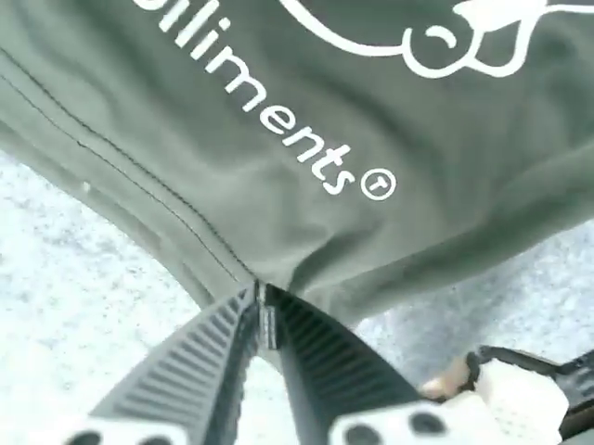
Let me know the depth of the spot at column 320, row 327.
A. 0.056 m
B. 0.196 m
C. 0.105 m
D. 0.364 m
C
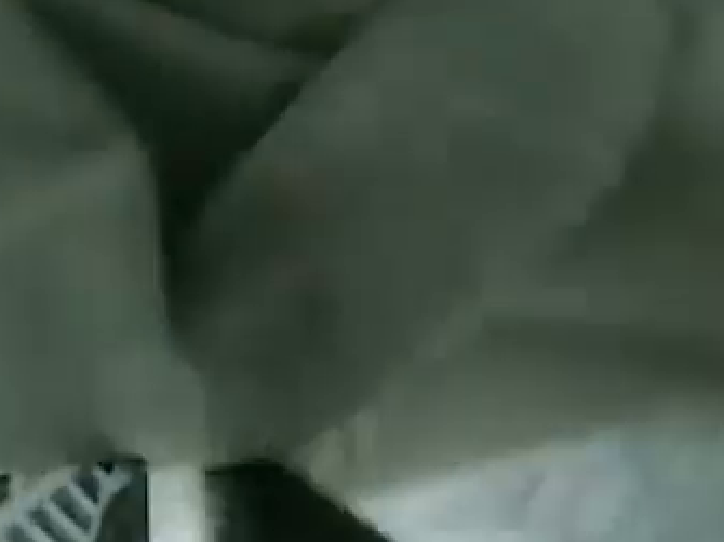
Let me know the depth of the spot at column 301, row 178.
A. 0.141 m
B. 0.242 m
A
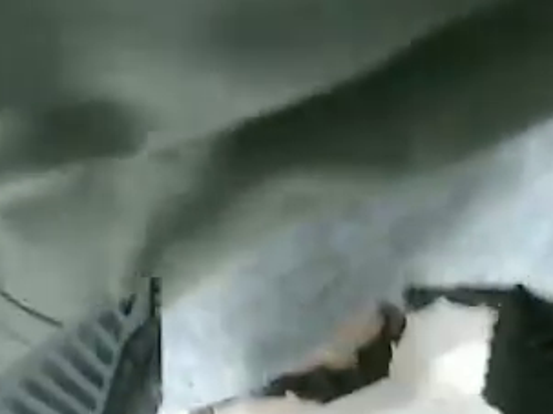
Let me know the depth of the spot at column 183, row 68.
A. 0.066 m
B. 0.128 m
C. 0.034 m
B
